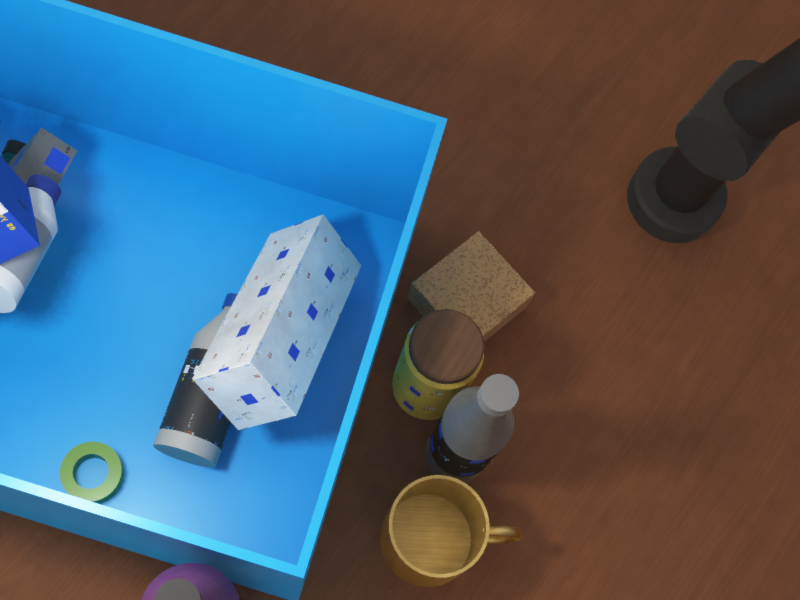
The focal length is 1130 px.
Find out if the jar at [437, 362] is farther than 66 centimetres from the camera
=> Yes
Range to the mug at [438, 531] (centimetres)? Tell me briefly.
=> 106.5 centimetres.
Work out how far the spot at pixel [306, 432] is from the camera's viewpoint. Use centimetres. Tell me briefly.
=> It's roughly 108.4 centimetres from the lens.
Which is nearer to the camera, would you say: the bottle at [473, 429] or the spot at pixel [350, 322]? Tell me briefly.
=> Looks like the bottle at [473, 429].
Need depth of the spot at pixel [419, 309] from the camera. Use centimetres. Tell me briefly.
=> Somewhere near 113.4 centimetres.
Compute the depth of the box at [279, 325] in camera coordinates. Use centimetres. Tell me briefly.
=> Its depth is about 97.2 centimetres.
